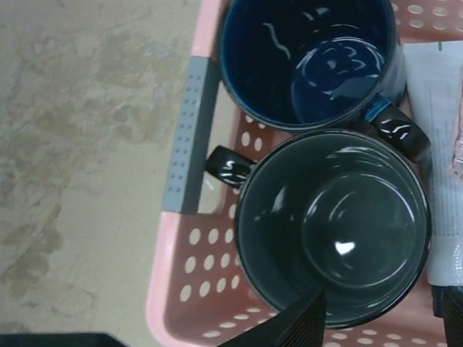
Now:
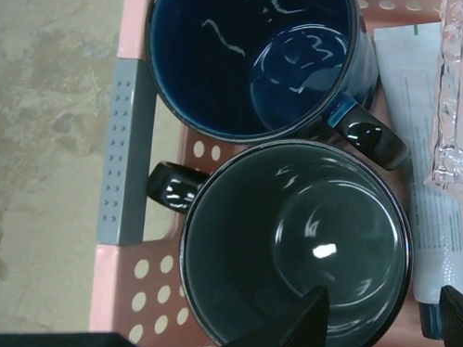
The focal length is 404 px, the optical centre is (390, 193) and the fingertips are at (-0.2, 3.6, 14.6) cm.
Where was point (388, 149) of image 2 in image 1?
[414, 144]
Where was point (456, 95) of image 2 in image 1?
out of view
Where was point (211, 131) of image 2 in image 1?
[263, 118]
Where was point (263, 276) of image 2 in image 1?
[295, 252]
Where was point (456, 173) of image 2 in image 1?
out of view
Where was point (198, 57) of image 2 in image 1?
[255, 56]
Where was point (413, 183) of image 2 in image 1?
[432, 178]
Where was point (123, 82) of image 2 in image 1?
[195, 75]
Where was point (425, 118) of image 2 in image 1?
[445, 122]
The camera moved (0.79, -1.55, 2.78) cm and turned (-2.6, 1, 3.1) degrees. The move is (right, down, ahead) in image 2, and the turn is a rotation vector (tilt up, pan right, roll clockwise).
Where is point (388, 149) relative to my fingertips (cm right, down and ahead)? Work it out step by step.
Match in image 1: (414, 144)
Lens distortion: small
Corrected for the turn = (414, 144) rotated by (2.6, -1, -3.1) degrees = (404, 124)
Parallax in y = 124 - 149 = -25 px
Pixels from centre = 124 - 193 = -69 px
Depth = (focal length * move down - pixels from centre * move ahead) / parallax = (404 * (-1.55) - (-69) * 2.78) / (-25) = (-626.2 - (-191.82)) / (-25) = -434.38 / (-25) = 17.4 cm
Right of the camera = (x - centre x) * depth / focal length = (388 - 390) * 17.4 / 404 = -0.1 cm
Down from the camera = (y - centre y) * depth / focal length = (149 - 193) * 17.4 / 404 = -1.9 cm
Offset = (right, down, depth) - fingertips = (-0.1, -1.9, 17.4) - (-0.2, 3.6, 14.6) = (0.1, -5.5, 2.8) cm
Between the fingers? no
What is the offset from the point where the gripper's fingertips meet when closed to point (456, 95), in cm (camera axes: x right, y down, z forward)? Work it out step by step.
Match in image 1: out of view, so can't triangulate
Estimated depth ≈ 15.9 cm
Right of the camera = (x - centre x) * depth / focal length = (456 - 390) * 15.9 / 404 = 2.6 cm
Down from the camera = (y - centre y) * depth / focal length = (95 - 193) * 15.9 / 404 = -3.9 cm
Offset = (right, down, depth) - fingertips = (2.6, -3.9, 15.9) - (-0.2, 3.6, 14.6) = (2.8, -7.5, 1.3) cm
Between the fingers? no
